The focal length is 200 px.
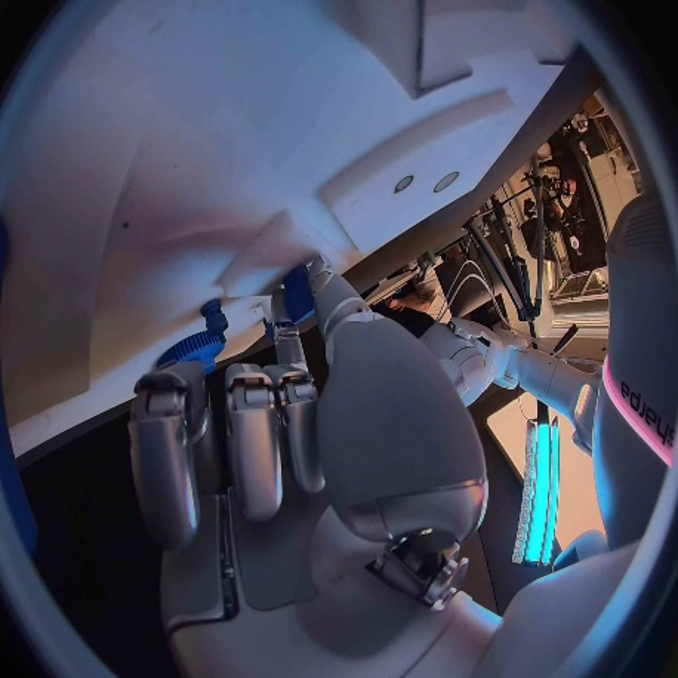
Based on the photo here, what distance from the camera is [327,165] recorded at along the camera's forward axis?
6.9 centimetres

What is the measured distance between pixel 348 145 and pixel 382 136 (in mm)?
17

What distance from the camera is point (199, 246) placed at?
0.06 metres

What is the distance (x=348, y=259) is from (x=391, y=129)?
0.13m

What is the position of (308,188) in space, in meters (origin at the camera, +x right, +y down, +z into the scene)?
(-0.012, -0.052, 0.076)

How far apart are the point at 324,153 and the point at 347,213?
0.118 ft

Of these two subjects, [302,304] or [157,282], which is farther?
[302,304]

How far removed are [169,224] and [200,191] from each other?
0.01 meters

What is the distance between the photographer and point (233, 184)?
0.05m

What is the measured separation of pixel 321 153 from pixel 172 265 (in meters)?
0.07

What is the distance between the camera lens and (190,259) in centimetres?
6.5

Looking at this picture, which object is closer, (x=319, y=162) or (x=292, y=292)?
(x=319, y=162)

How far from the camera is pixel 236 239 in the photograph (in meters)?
0.07

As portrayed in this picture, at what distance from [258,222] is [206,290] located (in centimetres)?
4.5

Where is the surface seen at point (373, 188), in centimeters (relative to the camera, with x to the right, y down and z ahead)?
(1.8, -5.9, 8.7)

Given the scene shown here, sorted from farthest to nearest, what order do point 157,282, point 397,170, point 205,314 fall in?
point 205,314
point 397,170
point 157,282

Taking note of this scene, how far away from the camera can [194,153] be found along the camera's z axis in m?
0.03

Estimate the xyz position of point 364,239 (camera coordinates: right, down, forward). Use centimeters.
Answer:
(2.0, -6.2, 14.7)

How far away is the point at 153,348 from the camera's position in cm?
9.6

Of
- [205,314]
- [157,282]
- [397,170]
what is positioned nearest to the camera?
[157,282]

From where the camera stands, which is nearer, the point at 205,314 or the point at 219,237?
the point at 219,237

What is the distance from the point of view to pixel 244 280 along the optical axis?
0.318 feet

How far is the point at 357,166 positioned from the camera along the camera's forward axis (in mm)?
77
